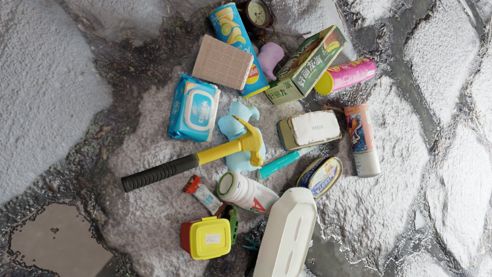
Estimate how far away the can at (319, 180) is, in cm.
94.9
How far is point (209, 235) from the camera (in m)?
0.691
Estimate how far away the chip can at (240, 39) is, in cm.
82.8
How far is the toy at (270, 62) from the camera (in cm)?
89.1
